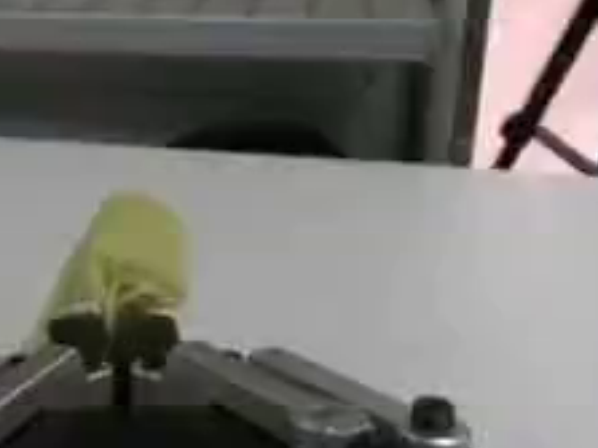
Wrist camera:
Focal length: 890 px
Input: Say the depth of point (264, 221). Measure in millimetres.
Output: Around 406 millimetres
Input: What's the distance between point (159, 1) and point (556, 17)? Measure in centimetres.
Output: Around 55.2 centimetres
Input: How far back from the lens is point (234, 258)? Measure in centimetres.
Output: Around 37.6 centimetres
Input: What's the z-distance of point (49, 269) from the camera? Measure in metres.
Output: Around 0.359 metres
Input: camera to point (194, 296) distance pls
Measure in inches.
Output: Around 13.8 inches
